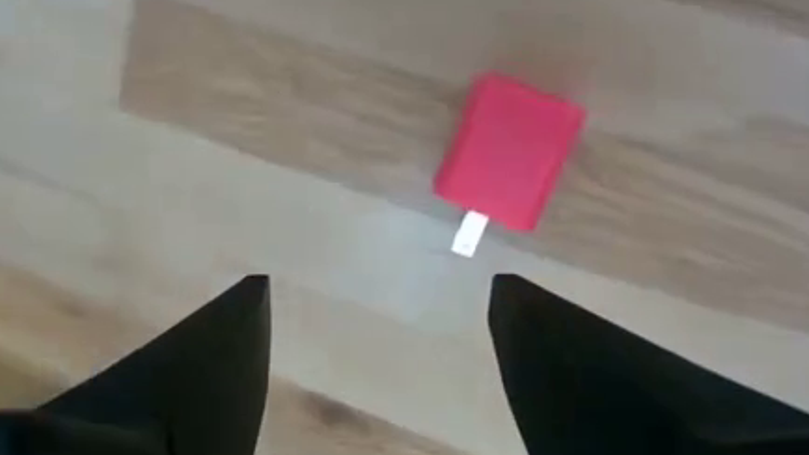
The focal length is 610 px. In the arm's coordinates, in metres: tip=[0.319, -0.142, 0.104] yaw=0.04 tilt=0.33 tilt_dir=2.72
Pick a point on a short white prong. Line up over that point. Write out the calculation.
Short white prong: pixel (470, 234)
Going straight down, the gripper lands at: (444, 207)
Gap right in the image: about 0.006 m
Gap up in the image: about -0.016 m
Image right, in the arm's axes = (cos(yaw), sin(yaw)) = (cos(0.04), sin(0.04)) = (0.999, 0.040)
Image up, in the arm's axes = (-sin(yaw), cos(yaw)) = (-0.040, 0.999)
Move = gap right * image right + gap up * image up = 0.006 * (0.999, 0.040) + (-0.016) * (-0.040, 0.999) = (0.007, -0.016) m
New position = tip + move = (0.319, -0.142) + (0.007, -0.016) = (0.326, -0.158) m
Length of the move = sqrt(0.007^2 + (-0.016)^2) = 0.017 m
Lined up already (within 0.02 m)? 0.017 < 0.02, so yes
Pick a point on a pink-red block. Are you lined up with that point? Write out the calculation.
Pink-red block: pixel (509, 151)
Going straight down, the gripper lands at: (444, 207)
Gap right in the image: about 0.019 m
Gap up in the image: about 0.017 m
Image right, in the arm's axes = (cos(yaw), sin(yaw)) = (cos(0.04), sin(0.04)) = (0.999, 0.040)
Image up, in the arm's axes = (-sin(yaw), cos(yaw)) = (-0.040, 0.999)
Move = gap right * image right + gap up * image up = 0.019 * (0.999, 0.040) + 0.017 * (-0.040, 0.999) = (0.018, 0.018) m
New position = tip + move = (0.319, -0.142) + (0.018, 0.018) = (0.337, -0.124) m
Length of the move = sqrt(0.018^2 + 0.018^2) = 0.025 m
Lined up (within 0.02 m)? 0.025 >= 0.02, so no
